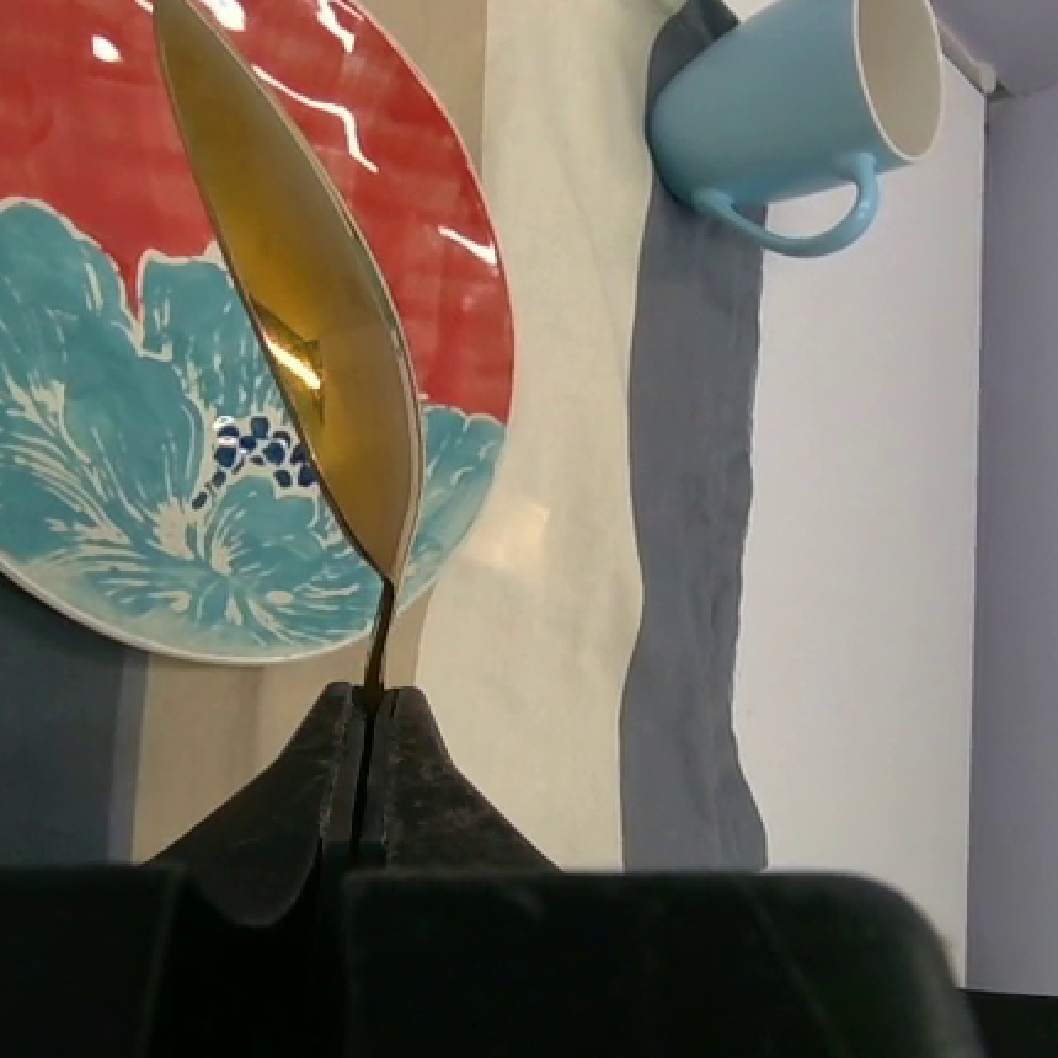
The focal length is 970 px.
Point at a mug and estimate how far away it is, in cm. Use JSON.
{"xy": [820, 94], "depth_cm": 37.0}
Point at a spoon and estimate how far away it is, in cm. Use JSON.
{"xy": [301, 264], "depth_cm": 11.6}
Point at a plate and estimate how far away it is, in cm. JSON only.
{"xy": [50, 340], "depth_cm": 25.4}
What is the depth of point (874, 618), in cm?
57.1
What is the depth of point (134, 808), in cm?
27.3
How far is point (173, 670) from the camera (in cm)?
28.2
